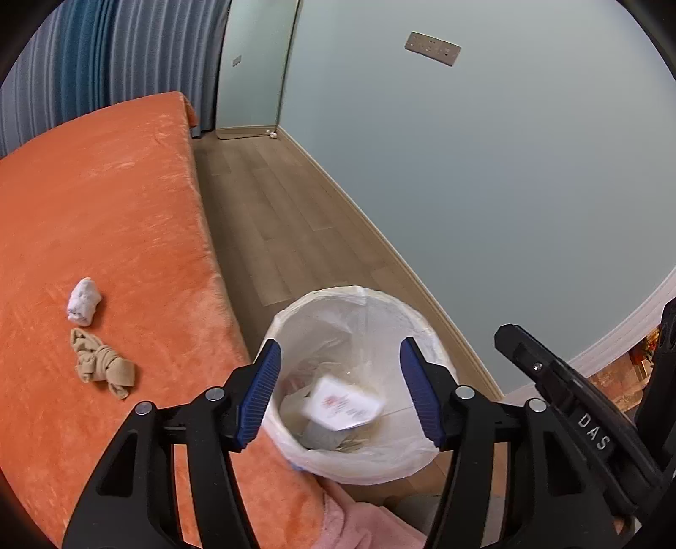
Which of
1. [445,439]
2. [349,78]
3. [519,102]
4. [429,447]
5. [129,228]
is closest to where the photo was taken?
[445,439]

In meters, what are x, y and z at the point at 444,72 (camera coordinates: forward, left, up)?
(0.650, -0.370, 0.709)

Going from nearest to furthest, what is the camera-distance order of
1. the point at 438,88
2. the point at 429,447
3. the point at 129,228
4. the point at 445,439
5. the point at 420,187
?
the point at 445,439, the point at 429,447, the point at 129,228, the point at 438,88, the point at 420,187

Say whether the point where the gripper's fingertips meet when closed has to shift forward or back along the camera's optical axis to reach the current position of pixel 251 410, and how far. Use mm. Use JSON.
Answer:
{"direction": "back", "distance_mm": 53}

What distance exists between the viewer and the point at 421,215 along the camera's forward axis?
96.7cm

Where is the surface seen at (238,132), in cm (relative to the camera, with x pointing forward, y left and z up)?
(161.5, 74.4, 104.9)

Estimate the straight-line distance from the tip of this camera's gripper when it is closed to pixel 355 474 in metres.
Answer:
0.170

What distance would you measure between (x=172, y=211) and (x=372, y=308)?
15.03 inches

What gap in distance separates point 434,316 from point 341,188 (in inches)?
31.48

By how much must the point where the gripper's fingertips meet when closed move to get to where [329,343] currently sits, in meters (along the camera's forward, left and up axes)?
(0.292, 0.015, -0.079)

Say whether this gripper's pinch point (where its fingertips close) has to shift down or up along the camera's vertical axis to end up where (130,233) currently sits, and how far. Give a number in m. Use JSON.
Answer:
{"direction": "up", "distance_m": 0.103}

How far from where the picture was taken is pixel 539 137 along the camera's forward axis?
1.634 ft

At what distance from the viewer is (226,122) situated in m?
1.535

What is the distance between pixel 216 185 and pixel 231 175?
0.129 metres

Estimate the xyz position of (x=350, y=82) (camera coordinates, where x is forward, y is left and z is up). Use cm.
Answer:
(102.7, -5.5, 94.3)

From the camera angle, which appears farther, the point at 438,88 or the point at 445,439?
the point at 438,88

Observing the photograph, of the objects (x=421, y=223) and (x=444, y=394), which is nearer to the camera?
(x=444, y=394)

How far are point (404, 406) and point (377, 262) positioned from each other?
834mm

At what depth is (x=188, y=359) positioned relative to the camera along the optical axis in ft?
0.835

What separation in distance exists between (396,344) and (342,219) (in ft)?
3.183

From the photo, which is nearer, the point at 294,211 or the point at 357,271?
the point at 357,271

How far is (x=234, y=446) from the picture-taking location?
63 millimetres

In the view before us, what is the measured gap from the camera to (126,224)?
1.108 feet

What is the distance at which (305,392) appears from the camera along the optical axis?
16.65 inches

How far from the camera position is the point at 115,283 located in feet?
0.890

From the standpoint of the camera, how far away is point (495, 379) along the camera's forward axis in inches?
32.44

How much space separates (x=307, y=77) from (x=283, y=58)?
15.18 inches
